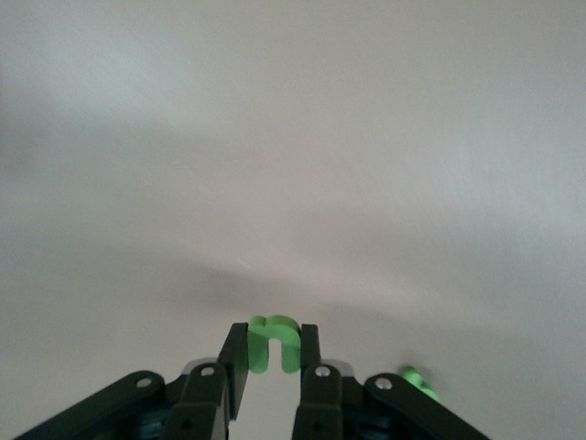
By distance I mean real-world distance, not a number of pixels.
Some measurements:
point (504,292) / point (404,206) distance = 8 centimeters
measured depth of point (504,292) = 22 centimeters
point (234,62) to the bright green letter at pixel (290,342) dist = 15 centimeters
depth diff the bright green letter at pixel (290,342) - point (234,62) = -5 centimeters
